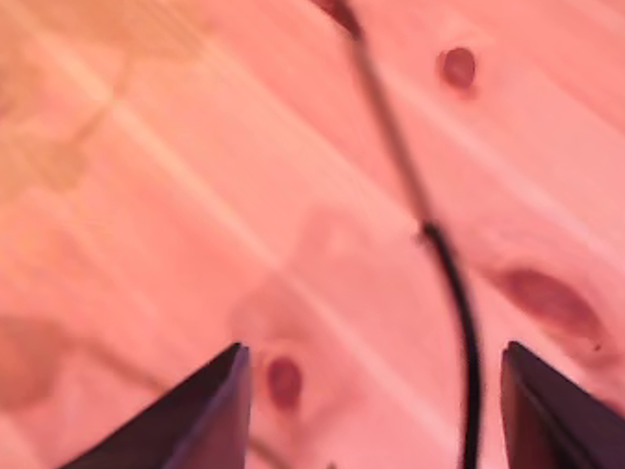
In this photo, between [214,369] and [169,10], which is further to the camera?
[169,10]

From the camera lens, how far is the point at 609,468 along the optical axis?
0.300 feet

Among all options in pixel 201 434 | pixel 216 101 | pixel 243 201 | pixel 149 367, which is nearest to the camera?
pixel 201 434

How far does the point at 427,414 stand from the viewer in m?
0.259

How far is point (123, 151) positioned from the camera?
0.304 m

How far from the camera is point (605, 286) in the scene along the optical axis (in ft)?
0.947

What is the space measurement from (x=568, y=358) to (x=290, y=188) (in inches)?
4.40

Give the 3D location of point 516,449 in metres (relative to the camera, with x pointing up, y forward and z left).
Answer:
(-0.031, 0.121, -0.029)

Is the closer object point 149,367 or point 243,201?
point 149,367

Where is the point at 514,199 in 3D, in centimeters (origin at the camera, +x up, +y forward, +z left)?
(1.3, 30.6, -7.5)

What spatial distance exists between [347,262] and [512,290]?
0.057 meters

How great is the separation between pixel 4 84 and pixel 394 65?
0.149m

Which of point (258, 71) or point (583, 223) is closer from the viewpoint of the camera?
point (583, 223)

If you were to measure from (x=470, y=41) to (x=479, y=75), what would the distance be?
19 millimetres

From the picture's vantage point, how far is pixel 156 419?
4.16 inches

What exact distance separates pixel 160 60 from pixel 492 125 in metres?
0.132

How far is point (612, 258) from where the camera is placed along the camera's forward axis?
0.295 meters

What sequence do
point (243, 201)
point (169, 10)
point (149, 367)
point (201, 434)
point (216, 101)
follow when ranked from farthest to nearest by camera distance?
point (169, 10) → point (216, 101) → point (243, 201) → point (149, 367) → point (201, 434)

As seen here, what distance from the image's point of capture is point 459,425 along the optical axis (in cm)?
25.8

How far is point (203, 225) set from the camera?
290 millimetres

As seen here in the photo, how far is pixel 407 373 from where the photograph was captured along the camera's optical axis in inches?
10.47

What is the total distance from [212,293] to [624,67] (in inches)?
7.90

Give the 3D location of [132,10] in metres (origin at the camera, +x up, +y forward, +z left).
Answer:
(0.091, 0.342, 0.073)
